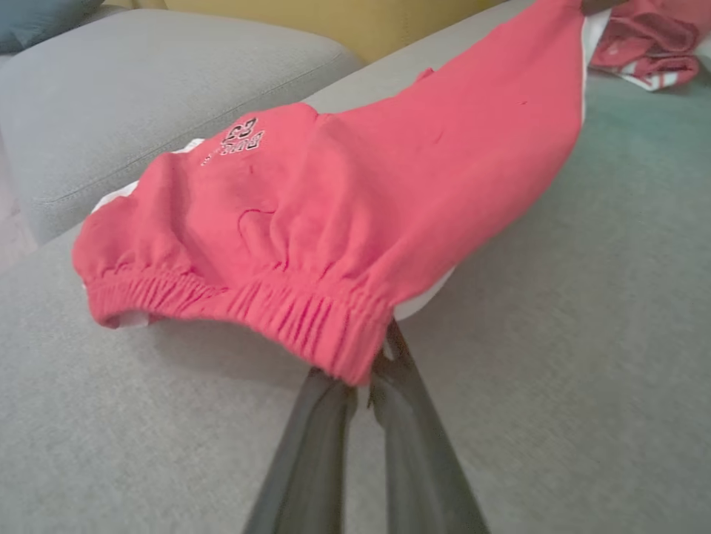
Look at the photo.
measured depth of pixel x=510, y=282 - 0.186 meters
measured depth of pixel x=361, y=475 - 0.139 meters
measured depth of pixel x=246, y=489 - 0.142 meters
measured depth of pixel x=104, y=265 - 0.169 meters
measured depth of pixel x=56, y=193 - 0.450 meters
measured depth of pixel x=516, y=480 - 0.134 meters
